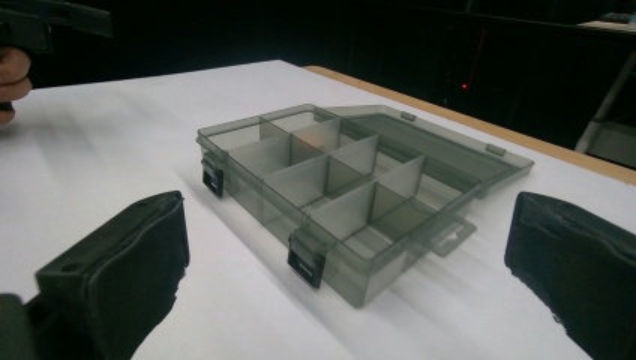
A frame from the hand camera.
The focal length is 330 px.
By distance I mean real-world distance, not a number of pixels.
What is the direct line distance between the spot at (486,104) and the spot at (266,231)? Tell me briefly.
About 1659 mm apart.
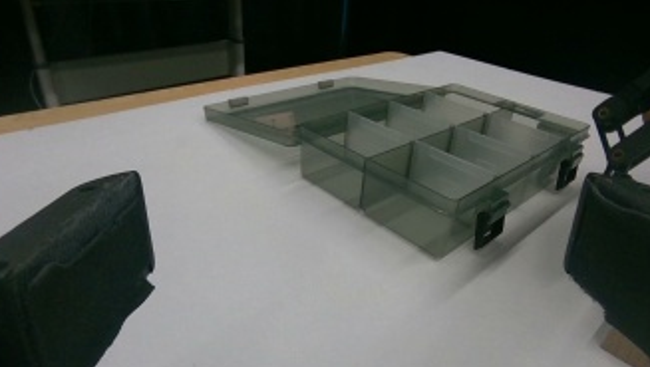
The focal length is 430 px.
What is the direct line distance between the box located at (434,153) and the spot at (478,64)? Tell me briefly.
About 494 mm apart.
